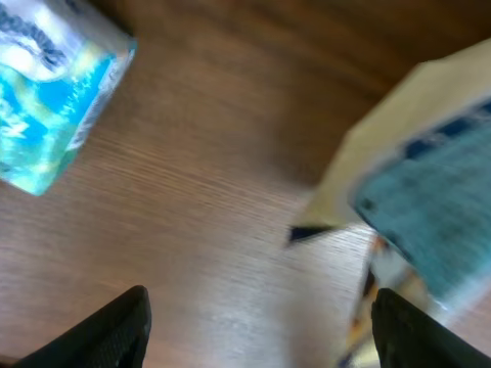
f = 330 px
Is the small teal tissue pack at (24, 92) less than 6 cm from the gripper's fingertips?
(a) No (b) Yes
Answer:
(a) No
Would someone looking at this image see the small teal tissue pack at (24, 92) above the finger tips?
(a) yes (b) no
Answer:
(a) yes
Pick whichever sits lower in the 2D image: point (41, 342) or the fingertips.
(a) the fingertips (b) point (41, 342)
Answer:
(b) point (41, 342)
